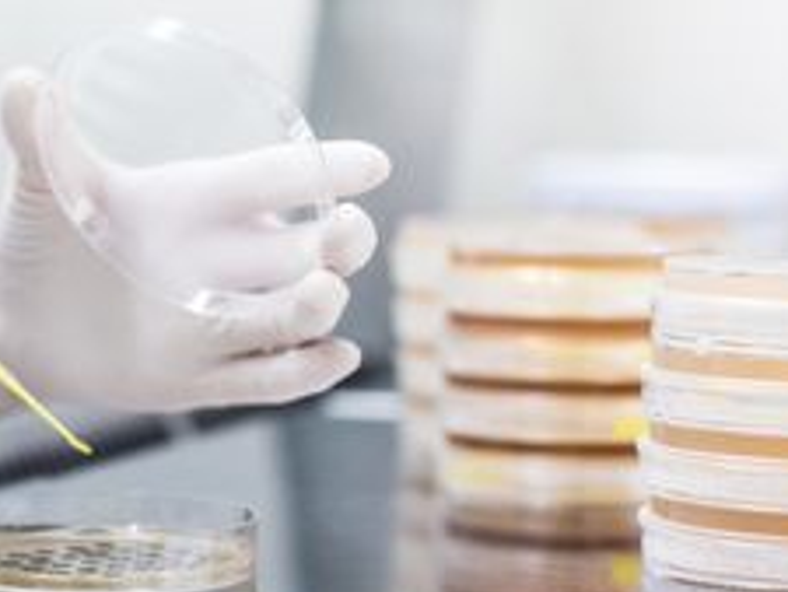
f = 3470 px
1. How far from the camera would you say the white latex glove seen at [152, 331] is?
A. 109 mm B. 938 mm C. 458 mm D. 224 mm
B
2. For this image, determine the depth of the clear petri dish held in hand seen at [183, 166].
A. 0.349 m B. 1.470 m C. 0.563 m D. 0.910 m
D
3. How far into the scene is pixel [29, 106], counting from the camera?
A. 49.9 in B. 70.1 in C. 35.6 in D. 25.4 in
C
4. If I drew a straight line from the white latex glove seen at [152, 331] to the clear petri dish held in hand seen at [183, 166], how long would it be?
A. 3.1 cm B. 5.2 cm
B
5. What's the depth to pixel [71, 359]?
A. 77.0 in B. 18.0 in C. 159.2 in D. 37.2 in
D
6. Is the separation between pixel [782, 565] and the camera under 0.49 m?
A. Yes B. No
B
